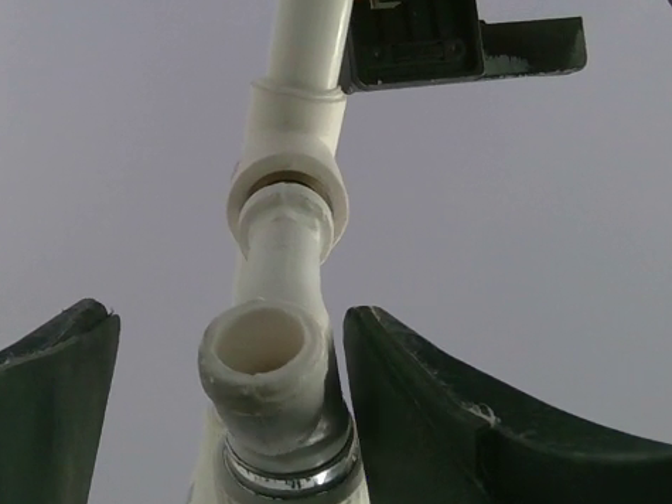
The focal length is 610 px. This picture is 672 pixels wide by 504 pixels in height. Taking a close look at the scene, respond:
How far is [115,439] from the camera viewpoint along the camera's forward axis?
696mm

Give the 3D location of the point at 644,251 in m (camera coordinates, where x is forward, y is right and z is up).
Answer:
(0.770, 0.352, 0.002)

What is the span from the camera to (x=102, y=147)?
667 mm

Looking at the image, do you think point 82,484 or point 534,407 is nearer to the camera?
point 534,407

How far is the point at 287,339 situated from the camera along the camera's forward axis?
0.352ft

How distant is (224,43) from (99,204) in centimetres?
23.6

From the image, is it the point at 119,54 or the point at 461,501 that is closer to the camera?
the point at 461,501

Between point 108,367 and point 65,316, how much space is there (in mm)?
15

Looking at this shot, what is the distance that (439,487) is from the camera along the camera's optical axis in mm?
78

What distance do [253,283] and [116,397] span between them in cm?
62.8

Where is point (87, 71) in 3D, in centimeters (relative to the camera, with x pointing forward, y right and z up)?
(65.8, -28.6, 20.7)

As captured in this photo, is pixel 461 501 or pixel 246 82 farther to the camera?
pixel 246 82

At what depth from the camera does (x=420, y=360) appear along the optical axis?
0.101m

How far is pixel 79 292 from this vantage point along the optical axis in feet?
2.211

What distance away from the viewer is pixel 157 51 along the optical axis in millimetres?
672

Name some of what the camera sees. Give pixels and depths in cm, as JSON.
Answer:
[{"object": "faucet", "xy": [275, 375], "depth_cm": 10.1}]

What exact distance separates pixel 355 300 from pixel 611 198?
320 mm

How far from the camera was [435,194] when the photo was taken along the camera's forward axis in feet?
2.357
